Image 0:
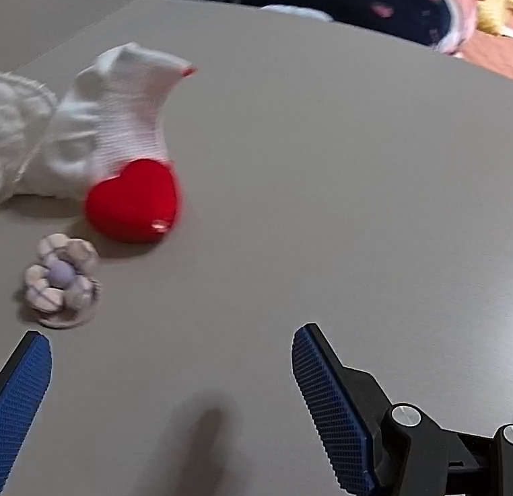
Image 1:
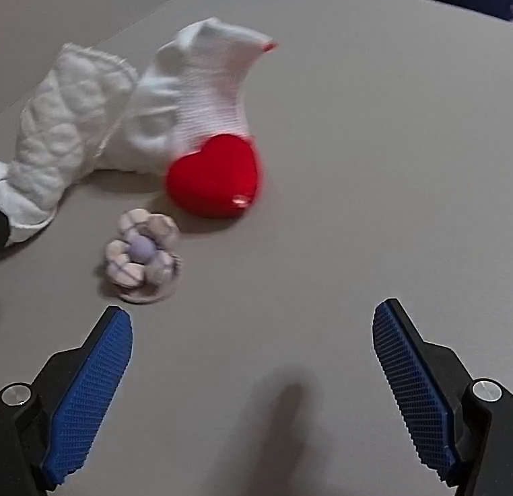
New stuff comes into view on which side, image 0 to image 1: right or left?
left
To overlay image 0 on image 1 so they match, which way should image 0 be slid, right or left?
right
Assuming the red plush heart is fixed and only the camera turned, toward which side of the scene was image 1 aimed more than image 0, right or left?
left
